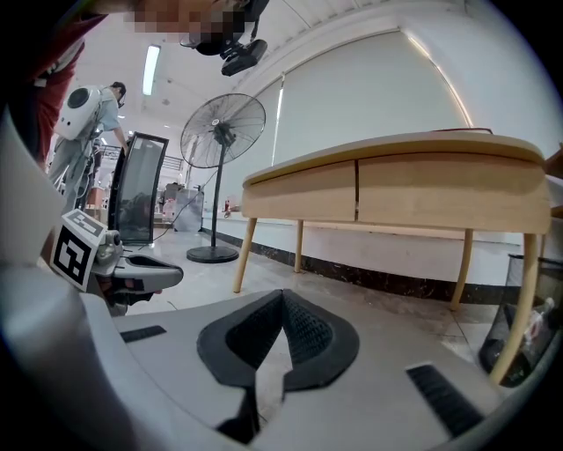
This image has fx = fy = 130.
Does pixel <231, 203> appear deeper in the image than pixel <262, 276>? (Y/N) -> Y
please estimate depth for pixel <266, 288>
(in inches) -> 22.9
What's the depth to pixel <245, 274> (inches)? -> 28.9
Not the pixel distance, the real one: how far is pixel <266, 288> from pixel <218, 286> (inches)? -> 8.6
